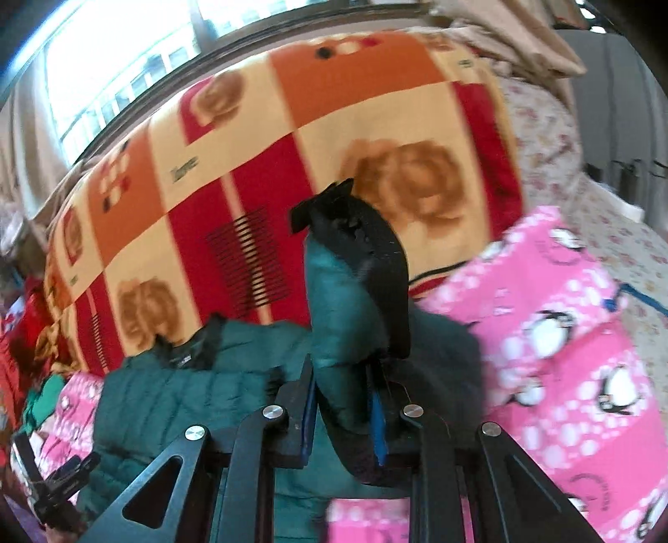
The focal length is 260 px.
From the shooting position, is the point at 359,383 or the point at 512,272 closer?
the point at 359,383

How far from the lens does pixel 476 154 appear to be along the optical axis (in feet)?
0.905

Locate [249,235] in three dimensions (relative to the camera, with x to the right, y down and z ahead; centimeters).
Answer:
(-12.4, -8.5, 35.0)

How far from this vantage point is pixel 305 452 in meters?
0.063

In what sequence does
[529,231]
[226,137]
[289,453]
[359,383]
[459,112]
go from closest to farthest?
1. [289,453]
2. [359,383]
3. [529,231]
4. [459,112]
5. [226,137]

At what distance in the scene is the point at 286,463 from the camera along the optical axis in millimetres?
60

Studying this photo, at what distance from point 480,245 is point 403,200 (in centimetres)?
12.3

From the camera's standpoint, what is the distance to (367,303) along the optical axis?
8.5cm

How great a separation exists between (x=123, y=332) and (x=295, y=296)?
409 millimetres

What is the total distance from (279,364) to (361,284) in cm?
25.5

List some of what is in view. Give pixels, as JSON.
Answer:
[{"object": "bright window", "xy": [125, 63]}]

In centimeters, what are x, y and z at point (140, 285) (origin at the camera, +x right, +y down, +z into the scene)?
(-36.9, -1.7, 38.2)

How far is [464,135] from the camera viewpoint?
0.275 metres

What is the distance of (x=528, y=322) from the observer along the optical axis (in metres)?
0.209

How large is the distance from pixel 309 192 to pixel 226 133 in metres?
0.174

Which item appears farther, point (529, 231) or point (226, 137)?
point (226, 137)

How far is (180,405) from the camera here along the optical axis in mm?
275

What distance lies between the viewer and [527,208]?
0.855 ft
